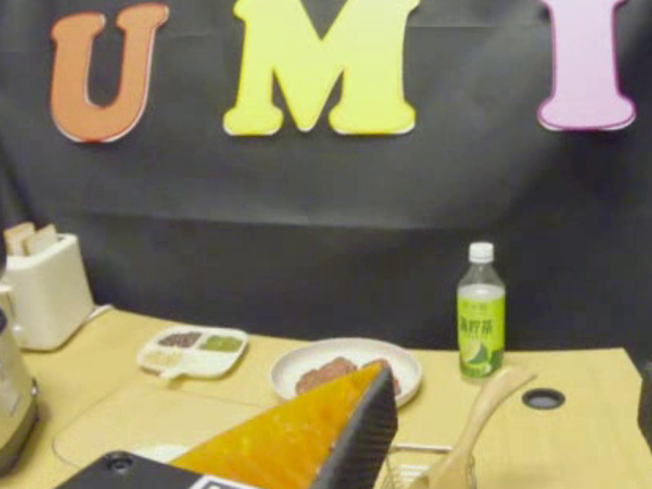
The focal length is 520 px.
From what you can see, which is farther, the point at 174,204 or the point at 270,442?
the point at 174,204

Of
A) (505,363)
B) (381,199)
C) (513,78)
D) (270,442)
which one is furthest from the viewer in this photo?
(381,199)

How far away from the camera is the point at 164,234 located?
98.3 cm

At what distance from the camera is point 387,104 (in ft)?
2.743

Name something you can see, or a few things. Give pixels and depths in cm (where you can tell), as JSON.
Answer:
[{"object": "wooden spoon", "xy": [475, 423], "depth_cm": 36.4}, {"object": "sectioned dish", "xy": [191, 352], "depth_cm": 76.9}, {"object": "white toaster", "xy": [46, 305]}, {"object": "green bottle", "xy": [480, 314], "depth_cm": 61.3}]

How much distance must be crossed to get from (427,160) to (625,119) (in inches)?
13.52

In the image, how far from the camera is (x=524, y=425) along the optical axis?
1.713 feet

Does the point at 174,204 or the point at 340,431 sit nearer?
the point at 340,431

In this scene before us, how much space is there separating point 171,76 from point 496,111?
0.625 metres

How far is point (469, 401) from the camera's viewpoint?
0.595 meters

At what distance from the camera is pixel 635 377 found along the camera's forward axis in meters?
0.569

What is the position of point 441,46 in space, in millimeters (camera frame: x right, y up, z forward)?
(180, 380, 789)

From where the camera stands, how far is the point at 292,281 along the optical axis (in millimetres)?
939

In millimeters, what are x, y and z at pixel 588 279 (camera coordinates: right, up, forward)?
(447, -80, 801)

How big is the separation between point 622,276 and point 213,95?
2.741 ft

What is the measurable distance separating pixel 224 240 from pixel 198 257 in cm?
7.4

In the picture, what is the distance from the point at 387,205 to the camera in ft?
2.831

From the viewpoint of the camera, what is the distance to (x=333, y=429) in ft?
0.396
